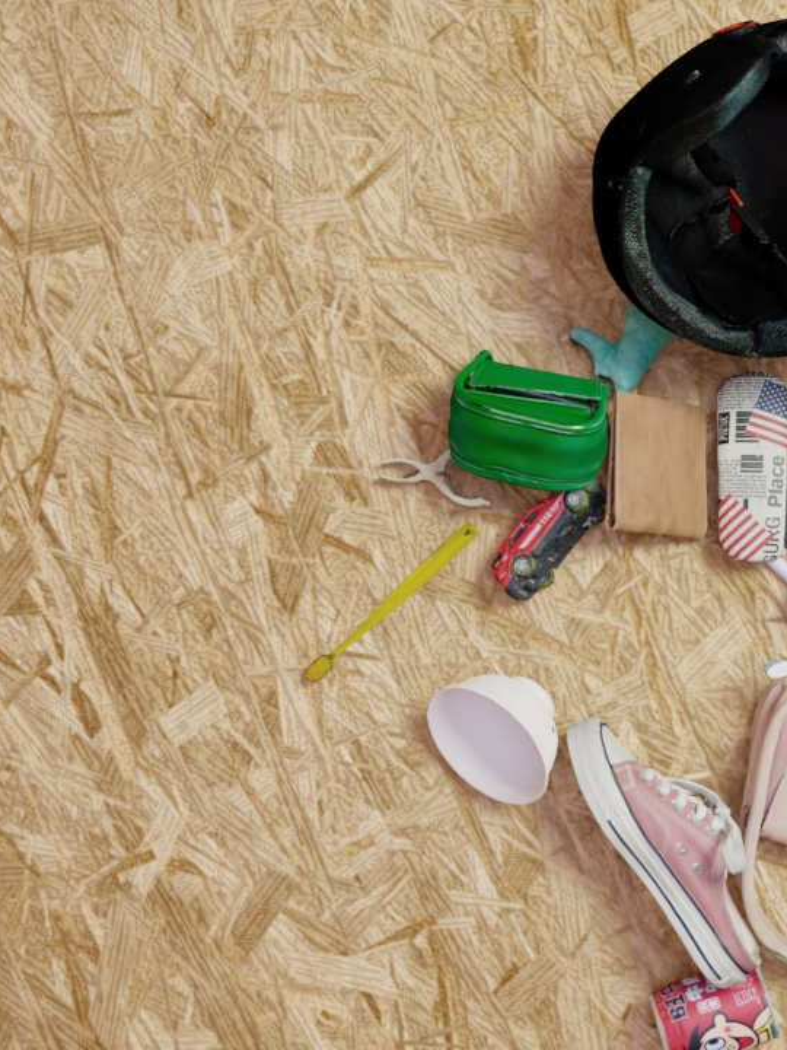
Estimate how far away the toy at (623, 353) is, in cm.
113.7
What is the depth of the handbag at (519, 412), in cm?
109.5
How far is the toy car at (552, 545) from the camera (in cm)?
111.4
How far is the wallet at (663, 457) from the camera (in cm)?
111.0
